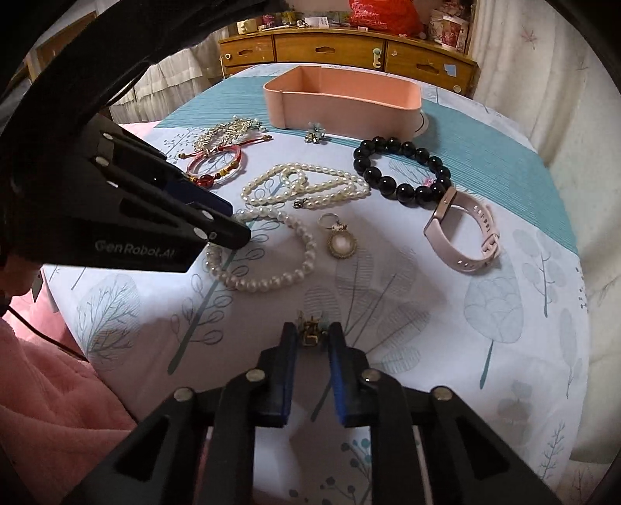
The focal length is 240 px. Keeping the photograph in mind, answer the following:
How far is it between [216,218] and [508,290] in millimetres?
204

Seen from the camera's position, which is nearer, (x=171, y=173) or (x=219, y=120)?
(x=171, y=173)

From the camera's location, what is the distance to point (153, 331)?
0.429ft

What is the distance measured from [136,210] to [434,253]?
17.0 centimetres

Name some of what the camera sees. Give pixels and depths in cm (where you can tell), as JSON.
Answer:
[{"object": "small gold brooch", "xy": [310, 330], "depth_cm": 12.5}, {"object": "wooden drawer cabinet", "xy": [349, 48]}]

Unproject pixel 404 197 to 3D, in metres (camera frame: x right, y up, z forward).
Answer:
(0.070, 0.053, 0.164)

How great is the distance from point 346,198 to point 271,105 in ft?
0.483

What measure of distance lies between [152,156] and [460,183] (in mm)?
251

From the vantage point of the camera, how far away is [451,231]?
0.157 metres

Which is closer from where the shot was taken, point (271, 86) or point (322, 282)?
point (322, 282)

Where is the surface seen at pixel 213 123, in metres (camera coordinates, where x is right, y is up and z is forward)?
(-0.134, 0.197, 0.262)

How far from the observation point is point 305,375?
0.385ft

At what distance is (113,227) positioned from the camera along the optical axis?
0.054 m

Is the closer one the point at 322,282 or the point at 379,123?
the point at 322,282

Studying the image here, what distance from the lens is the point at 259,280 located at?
0.145 metres

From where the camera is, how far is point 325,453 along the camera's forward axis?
0.095 m

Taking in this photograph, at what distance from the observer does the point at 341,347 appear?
100 millimetres

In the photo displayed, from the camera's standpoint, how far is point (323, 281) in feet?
0.469
